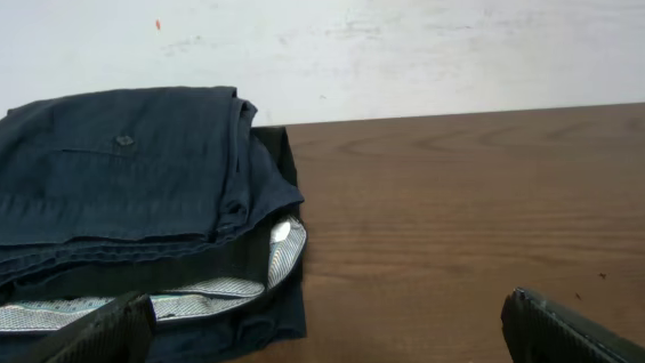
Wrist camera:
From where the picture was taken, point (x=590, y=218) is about 37.8cm away.
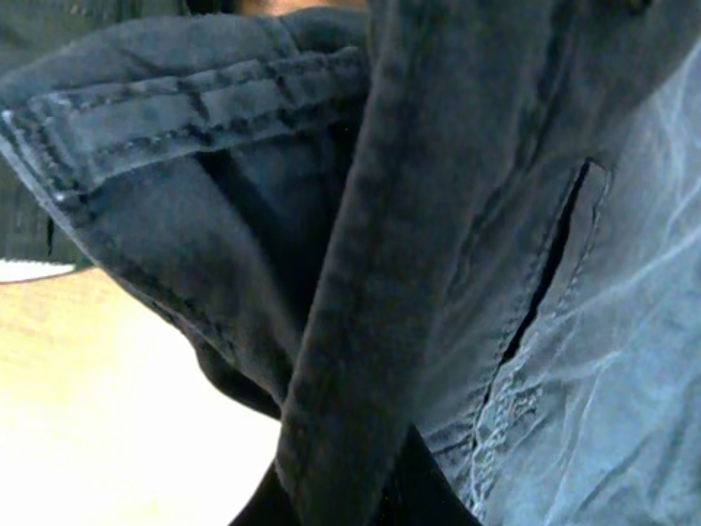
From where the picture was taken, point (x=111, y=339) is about 22.9cm away.
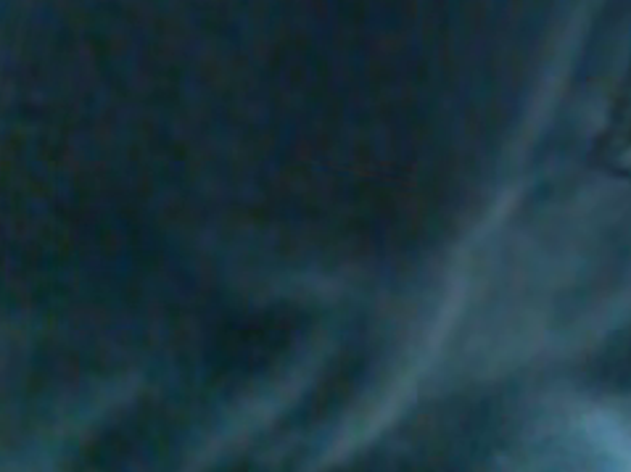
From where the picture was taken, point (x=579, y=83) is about 7.3cm away.
